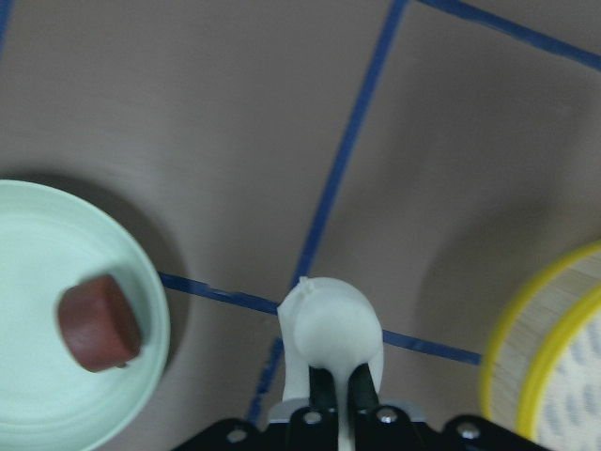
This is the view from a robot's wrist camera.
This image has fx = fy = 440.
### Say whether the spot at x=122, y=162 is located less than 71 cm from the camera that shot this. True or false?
True.

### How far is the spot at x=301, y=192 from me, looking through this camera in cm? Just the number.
31.1

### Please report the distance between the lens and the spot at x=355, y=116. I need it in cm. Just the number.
30.6

